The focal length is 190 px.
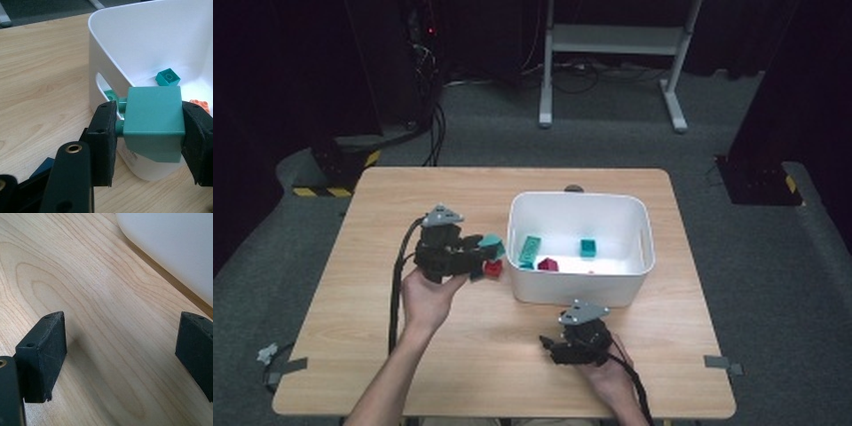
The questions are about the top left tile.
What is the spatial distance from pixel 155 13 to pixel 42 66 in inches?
8.39

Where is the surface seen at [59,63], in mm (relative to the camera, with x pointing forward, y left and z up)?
(366, 84, 79)

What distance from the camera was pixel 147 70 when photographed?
35.3 cm

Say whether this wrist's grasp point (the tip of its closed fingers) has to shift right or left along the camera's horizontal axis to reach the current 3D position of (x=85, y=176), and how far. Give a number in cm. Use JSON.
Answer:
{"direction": "left", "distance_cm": 2.9}

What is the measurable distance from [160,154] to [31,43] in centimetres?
36.1

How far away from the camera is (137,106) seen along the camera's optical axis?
0.330 ft

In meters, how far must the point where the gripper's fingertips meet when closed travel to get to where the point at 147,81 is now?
0.255

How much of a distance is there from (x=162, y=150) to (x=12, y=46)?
0.369 metres

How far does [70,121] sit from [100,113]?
8.45 inches

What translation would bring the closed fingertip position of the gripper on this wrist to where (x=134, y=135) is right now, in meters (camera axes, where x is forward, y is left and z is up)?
(-0.021, 0.009, -0.006)

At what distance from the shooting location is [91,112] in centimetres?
31.2

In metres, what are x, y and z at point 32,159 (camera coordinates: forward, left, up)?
(0.261, 0.095, -0.068)

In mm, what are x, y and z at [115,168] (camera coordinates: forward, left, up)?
(264, -13, -85)

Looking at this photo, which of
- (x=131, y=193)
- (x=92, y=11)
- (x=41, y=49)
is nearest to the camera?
(x=131, y=193)

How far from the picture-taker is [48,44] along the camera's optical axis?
39.1cm

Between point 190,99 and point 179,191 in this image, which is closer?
point 179,191

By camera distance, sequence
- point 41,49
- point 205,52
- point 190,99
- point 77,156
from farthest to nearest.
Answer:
1. point 41,49
2. point 205,52
3. point 190,99
4. point 77,156

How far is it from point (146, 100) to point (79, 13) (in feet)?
5.520

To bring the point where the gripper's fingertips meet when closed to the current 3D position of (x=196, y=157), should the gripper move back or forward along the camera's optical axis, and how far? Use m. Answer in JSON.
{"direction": "back", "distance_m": 0.037}

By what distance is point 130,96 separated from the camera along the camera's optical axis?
0.355ft

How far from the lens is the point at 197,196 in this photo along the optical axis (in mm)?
251

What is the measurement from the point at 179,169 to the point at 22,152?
21.8cm

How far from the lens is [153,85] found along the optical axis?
352 mm

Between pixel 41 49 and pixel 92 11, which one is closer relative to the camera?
pixel 41 49

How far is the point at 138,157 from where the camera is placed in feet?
0.680

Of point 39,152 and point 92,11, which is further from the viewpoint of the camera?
point 92,11

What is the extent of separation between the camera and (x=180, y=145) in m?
0.092
